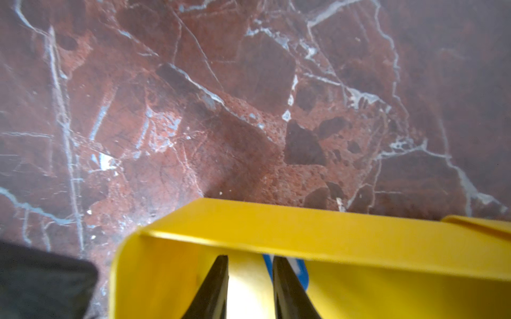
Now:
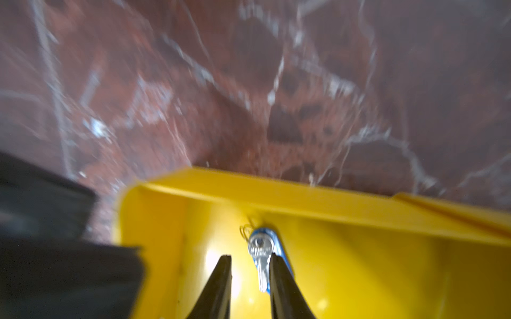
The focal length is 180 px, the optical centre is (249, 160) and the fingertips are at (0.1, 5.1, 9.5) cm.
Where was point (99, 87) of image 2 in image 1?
[107, 120]
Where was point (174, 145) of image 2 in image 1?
[184, 174]
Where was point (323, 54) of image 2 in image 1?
[340, 65]
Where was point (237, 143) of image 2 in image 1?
[252, 168]
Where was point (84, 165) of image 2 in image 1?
[91, 201]
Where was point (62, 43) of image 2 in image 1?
[72, 81]
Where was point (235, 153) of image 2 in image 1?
[251, 179]
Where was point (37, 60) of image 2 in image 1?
[49, 99]
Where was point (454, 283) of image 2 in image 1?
out of view
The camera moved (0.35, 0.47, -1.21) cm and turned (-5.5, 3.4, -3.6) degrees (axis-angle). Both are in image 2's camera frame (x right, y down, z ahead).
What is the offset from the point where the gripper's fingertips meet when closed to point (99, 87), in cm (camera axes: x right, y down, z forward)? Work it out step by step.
Same point in image 1: (107, 120)
Lens distortion: small
Corrected for the turn = (107, 120) rotated by (5.5, -3.4, 3.6) degrees = (88, 89)
Parallax in x = 88 - 99 = -11 px
Pixels from centre = 88 - 249 = -161 px
Depth = (focal length × move right - pixels from centre × move ahead) / parallax = (180 × 0.35 - (-161) × (-1.21)) / (-11) = (63 - 194.81) / (-11) = -131.81 / (-11) = 12.0 cm
Right of the camera ≈ -10.0 cm
Down from the camera ≈ -4.6 cm
Offset = (right, down, depth) - fingertips = (-10.0, -4.6, 12.0) - (0.1, 5.1, 9.5) = (-10.1, -9.7, 2.5) cm
Is that point where the fingertips would close? no
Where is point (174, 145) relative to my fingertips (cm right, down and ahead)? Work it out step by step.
Same point in image 1: (184, 174)
Lens distortion: small
Corrected for the turn = (184, 174) rotated by (5.5, -3.4, 3.6) degrees = (172, 152)
Parallax in y = 152 - 145 = 7 px, too small to triangulate
Depth by eye ≈ 12.5 cm
Right of the camera = (x - centre x) × depth / focal length = (174 - 249) × 12.5 / 180 = -5.2 cm
Down from the camera = (y - centre y) × depth / focal length = (145 - 160) × 12.5 / 180 = -1.0 cm
Offset = (right, down, depth) - fingertips = (-5.2, -1.0, 12.5) - (0.1, 5.1, 9.5) = (-5.3, -6.1, 3.0) cm
Is that point where the fingertips would close? no
